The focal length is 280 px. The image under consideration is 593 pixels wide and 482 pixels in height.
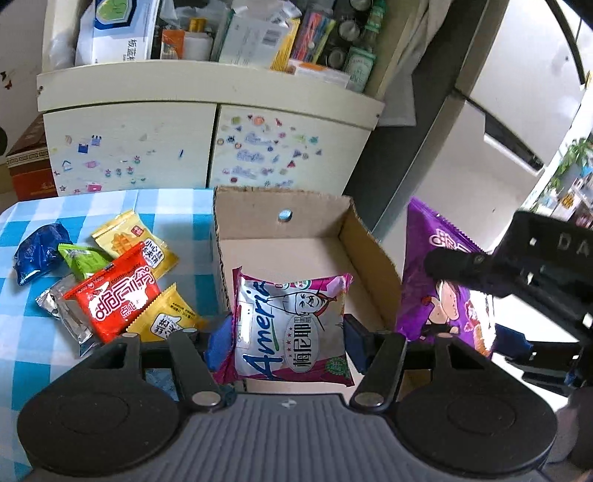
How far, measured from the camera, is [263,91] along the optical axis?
0.33 meters

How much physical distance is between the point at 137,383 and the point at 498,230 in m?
0.97

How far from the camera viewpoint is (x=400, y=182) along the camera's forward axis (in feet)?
1.59

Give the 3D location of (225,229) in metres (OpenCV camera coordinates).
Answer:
(-0.078, -0.031, 0.334)

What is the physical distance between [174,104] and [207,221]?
171 millimetres

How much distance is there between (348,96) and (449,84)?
186mm

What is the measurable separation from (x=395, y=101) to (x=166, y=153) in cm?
41.2

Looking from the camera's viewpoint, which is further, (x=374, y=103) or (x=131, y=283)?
(x=374, y=103)

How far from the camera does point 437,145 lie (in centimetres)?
38.5

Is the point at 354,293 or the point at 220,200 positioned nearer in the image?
the point at 220,200

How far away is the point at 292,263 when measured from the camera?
34.8 cm

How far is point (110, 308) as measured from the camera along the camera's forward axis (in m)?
0.20

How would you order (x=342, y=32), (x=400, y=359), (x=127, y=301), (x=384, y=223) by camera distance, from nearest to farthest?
(x=400, y=359) → (x=127, y=301) → (x=342, y=32) → (x=384, y=223)

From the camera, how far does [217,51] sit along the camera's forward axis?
287 mm

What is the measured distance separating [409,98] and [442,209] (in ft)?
0.77

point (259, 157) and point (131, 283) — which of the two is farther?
point (259, 157)

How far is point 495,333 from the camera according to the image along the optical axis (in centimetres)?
13.1

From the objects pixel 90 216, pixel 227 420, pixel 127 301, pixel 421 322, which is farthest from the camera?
pixel 90 216

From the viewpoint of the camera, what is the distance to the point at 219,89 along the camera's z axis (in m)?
0.31

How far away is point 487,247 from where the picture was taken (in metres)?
0.79

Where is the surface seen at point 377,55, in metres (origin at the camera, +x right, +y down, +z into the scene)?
(0.151, -0.340, 0.364)

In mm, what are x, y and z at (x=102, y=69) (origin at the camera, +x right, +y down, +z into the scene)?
(-234, -232, 226)

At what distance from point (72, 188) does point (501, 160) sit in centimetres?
80.2
